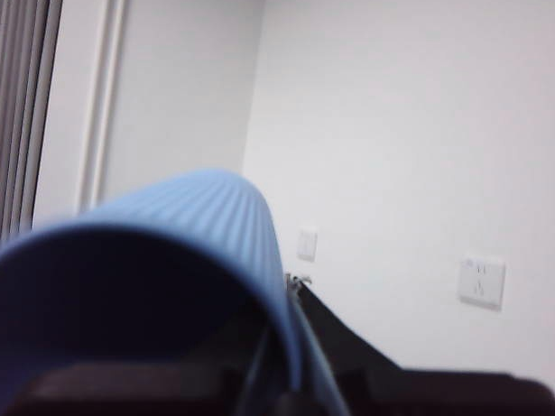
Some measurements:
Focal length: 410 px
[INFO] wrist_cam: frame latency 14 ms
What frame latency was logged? 14 ms
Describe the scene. A blue ribbed object with a dark, hollow opening looms close to the camera on the left. Behind it is a plain white wall with an outlet and another small white plate, and grey curtain-like folds hang at the far left. The bottom of the view is dark and blurry.
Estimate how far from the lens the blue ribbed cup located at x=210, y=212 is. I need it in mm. 120 mm
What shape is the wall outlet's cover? Roughly square
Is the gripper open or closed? It's not clear from this view whether the gripper is open or closed.
